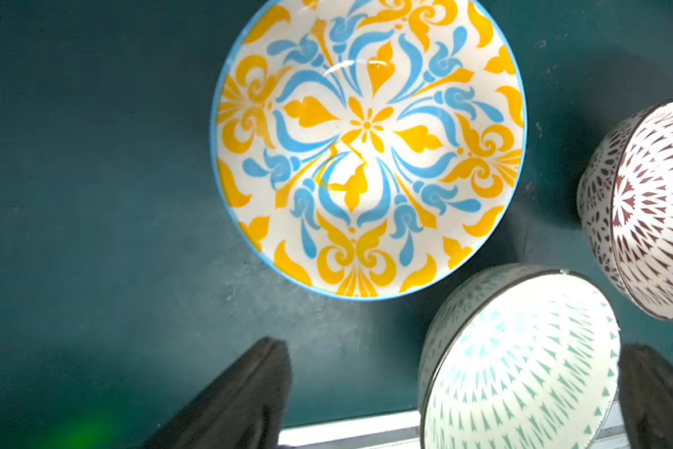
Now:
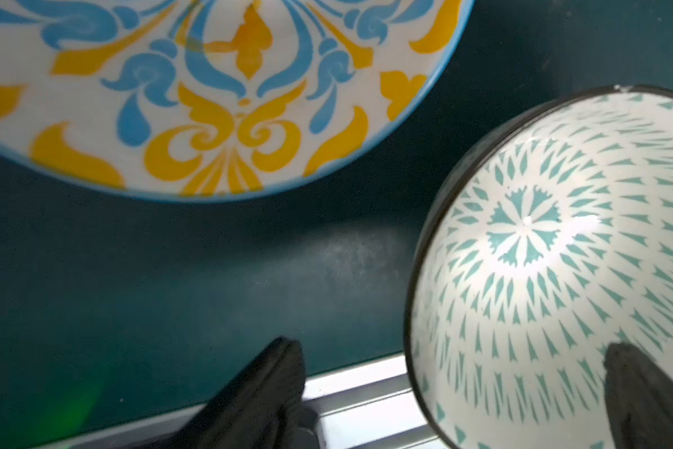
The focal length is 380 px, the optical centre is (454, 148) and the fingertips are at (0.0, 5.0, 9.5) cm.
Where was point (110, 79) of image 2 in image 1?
[292, 208]
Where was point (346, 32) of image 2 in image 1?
[413, 194]
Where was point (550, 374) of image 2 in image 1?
[483, 443]
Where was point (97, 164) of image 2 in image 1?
[299, 268]
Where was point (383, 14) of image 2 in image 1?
[442, 194]
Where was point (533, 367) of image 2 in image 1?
[473, 436]
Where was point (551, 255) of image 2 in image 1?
[495, 356]
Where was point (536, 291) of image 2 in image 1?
[480, 381]
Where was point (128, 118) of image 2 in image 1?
[305, 238]
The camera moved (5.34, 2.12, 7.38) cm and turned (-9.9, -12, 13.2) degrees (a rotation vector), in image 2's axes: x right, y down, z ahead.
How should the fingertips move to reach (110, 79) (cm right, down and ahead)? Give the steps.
Match in image 1: (292, 208)
Lens distortion: small
Without the rotation = (292, 208) rotated by (9.9, 12, -13.2) degrees = (390, 164)
Parallax in x = 390 − 110 = 280 px
Pixels from centre = 390 − 454 = -64 px
Depth = (focal length × move right − pixels from centre × move ahead) ÷ parallax = (380 × 5.34 − (-64) × 7.38) ÷ 280 = (2029.2 − (-472.32)) ÷ 280 = 2501.52 ÷ 280 = 8.9 cm
Right of the camera = (x − centre x) × depth ÷ focal length = (110 − 454) × 8.9 ÷ 380 = -8.1 cm
Down from the camera = (y − centre y) × depth ÷ focal length = (79 − 148) × 8.9 ÷ 380 = -1.6 cm
Offset = (right, down, depth) − fingertips = (-8.1, -1.6, 8.9) − (0.0, 5.0, 9.5) = (-8.1, -6.6, -0.6) cm
Between the fingers? no
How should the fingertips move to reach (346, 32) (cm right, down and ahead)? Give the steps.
Match in image 1: (413, 194)
Lens distortion: small
Without the rotation = (413, 194) rotated by (9.9, 12, -13.2) degrees = (496, 127)
Parallax in x = 496 − 346 = 150 px
Pixels from centre = 496 − 454 = 42 px
Depth = (focal length × move right − pixels from centre × move ahead) ÷ parallax = (380 × 5.34 − 42 × 7.38) ÷ 150 = (2029.2 − 309.96) ÷ 150 = 1719.24 ÷ 150 = 11.5 cm
Right of the camera ≈ -3.3 cm
Down from the camera ≈ -3.3 cm
Offset = (right, down, depth) − fingertips = (-3.3, -3.3, 11.5) − (0.0, 5.0, 9.5) = (-3.3, -8.3, 2.0) cm
Between the fingers? no
